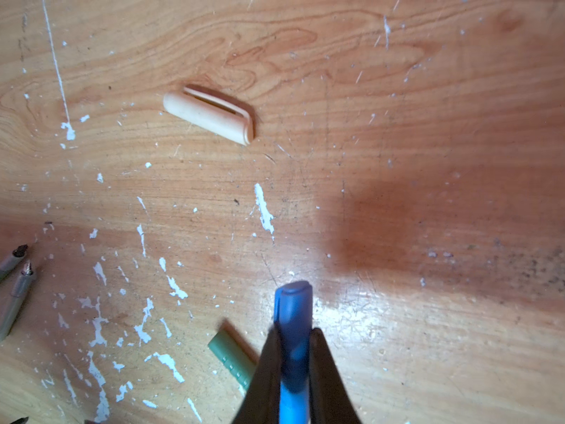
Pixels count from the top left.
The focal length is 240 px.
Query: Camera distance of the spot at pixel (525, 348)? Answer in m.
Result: approximately 0.103 m
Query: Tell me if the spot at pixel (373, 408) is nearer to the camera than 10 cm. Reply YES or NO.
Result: NO
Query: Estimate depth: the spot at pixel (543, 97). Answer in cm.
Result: approximately 8.8 cm
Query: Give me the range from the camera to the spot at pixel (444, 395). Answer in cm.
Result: approximately 11.9 cm
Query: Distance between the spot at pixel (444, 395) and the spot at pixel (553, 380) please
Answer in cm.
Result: approximately 4.6 cm
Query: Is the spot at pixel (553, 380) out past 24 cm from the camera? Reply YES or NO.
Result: NO
